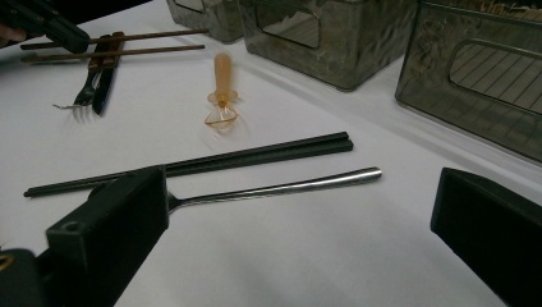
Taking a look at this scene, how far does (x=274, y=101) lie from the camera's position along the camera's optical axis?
0.829 feet

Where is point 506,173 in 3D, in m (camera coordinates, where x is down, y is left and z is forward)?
(0.012, -0.146, 0.170)

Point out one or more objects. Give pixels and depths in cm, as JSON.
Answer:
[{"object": "metal spoon", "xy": [281, 187], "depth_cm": 18.4}]

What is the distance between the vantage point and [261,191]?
0.601ft

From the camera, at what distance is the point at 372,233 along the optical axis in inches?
6.08

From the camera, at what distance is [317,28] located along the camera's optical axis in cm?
23.7

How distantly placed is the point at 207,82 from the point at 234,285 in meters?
0.211

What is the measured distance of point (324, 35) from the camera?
0.230 meters

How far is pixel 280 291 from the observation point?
14.0 centimetres

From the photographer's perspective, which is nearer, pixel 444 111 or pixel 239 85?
pixel 444 111

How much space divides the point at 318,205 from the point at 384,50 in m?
0.165

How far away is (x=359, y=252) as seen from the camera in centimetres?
14.8

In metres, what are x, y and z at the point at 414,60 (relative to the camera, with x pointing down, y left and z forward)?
(-0.067, -0.105, 0.201)

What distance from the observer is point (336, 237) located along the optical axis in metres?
0.156

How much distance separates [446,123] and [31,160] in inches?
13.40

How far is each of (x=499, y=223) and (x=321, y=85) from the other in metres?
0.210

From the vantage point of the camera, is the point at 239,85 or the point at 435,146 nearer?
the point at 435,146

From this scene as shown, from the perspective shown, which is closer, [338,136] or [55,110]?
[338,136]
